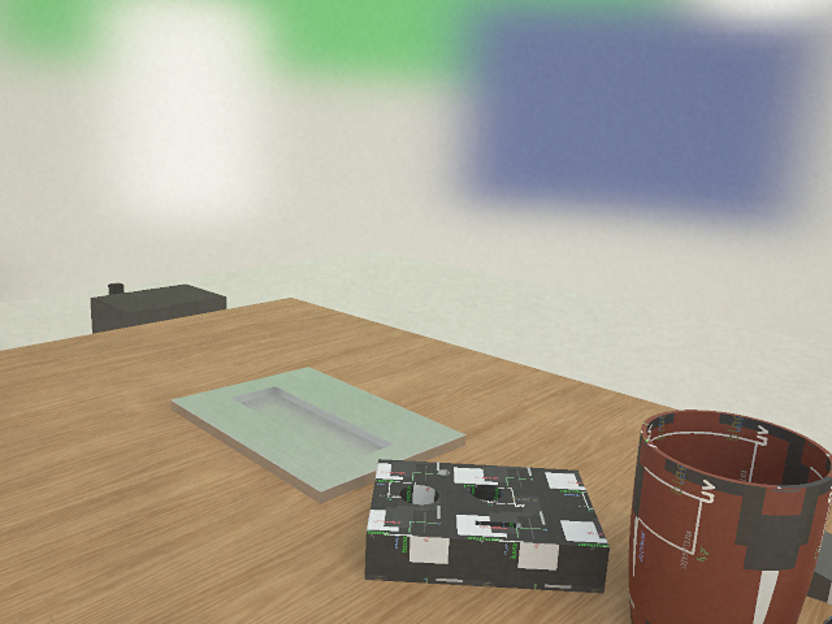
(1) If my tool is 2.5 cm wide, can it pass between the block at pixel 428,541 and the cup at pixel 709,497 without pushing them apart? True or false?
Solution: False
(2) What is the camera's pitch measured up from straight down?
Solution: 76 degrees
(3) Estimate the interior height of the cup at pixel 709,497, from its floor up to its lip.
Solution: 9.2 cm
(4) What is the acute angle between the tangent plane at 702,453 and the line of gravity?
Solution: 1 degree
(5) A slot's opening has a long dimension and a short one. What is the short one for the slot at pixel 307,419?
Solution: 4.1 cm
